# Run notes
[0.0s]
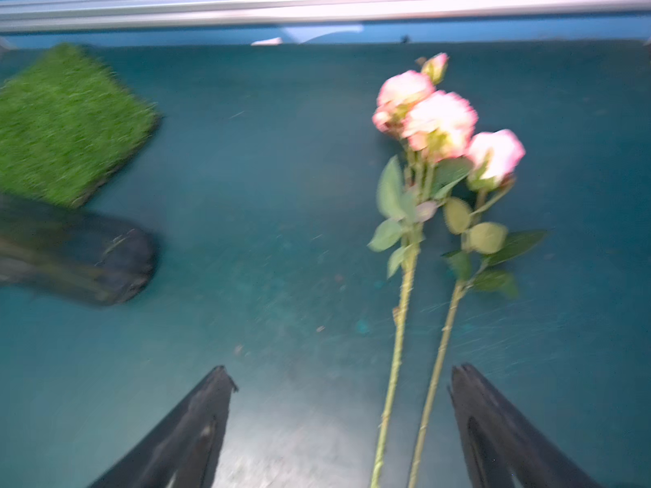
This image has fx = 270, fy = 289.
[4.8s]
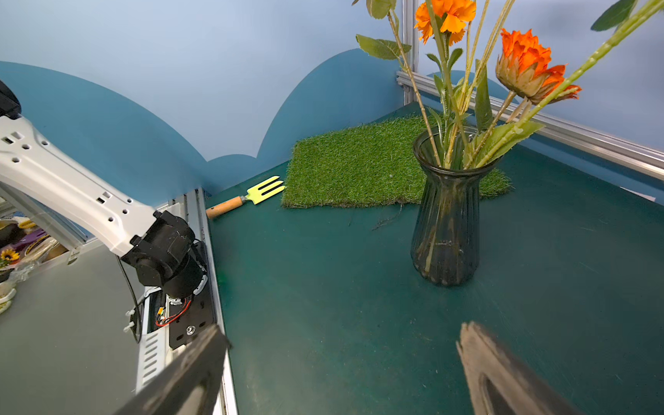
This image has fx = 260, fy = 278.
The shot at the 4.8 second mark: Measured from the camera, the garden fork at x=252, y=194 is 69.2 centimetres away.
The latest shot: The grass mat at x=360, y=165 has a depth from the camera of 68.3 centimetres.
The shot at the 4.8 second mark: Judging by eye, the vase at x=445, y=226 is 35.1 centimetres from the camera.
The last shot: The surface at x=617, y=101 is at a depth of 43.2 centimetres.
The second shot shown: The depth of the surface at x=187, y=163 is 70.6 centimetres.
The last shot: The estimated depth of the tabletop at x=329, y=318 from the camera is 41.8 centimetres.
